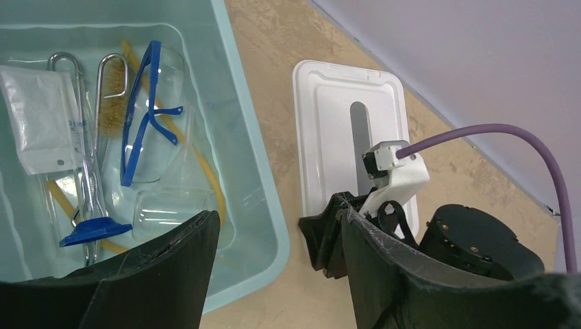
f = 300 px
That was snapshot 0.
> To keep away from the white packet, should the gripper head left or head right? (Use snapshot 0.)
right
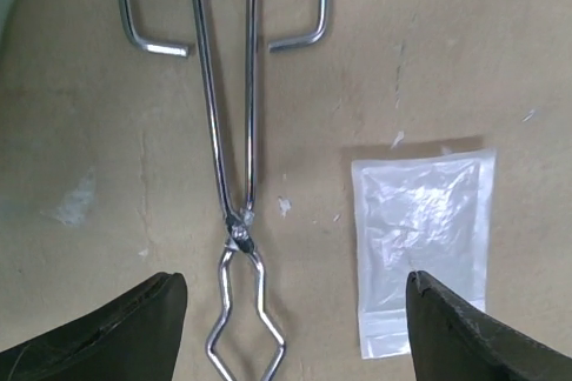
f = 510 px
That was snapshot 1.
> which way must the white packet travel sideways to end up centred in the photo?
left
